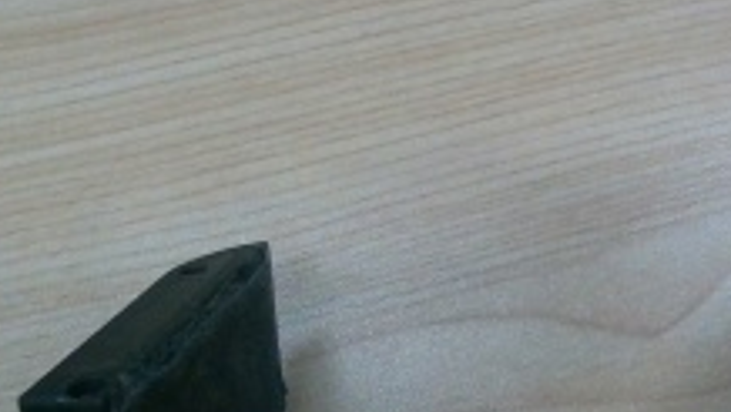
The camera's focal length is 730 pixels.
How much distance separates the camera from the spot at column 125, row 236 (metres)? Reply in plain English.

The z-distance from the camera to the spot at column 125, row 236 is 0.103 metres.

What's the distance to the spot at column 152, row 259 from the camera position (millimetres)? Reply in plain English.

Measured from the camera, the spot at column 152, row 259 is 101 millimetres away.

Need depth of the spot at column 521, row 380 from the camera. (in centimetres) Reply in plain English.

Along the camera's viewing axis, the spot at column 521, row 380 is 8.6 centimetres out.

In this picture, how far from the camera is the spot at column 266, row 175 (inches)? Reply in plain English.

The camera is separated from the spot at column 266, row 175 by 4.2 inches.

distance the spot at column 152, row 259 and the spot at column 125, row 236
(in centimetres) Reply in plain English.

The spot at column 152, row 259 and the spot at column 125, row 236 are 0.5 centimetres apart.

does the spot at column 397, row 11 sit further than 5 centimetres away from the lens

Yes.

